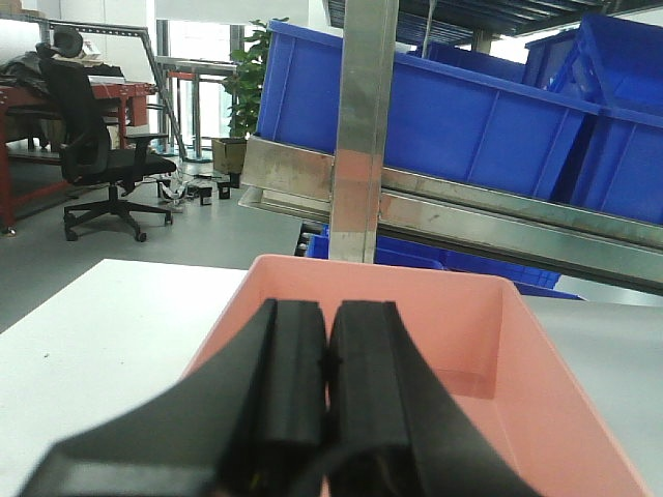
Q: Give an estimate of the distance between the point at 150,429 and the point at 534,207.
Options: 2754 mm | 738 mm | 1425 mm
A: 738 mm
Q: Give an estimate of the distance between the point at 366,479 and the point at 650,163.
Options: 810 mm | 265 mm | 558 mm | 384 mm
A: 810 mm
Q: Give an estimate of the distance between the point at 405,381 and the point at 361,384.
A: 8 mm
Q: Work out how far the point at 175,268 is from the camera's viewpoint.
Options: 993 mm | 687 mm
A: 687 mm
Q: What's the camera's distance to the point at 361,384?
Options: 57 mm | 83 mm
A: 83 mm
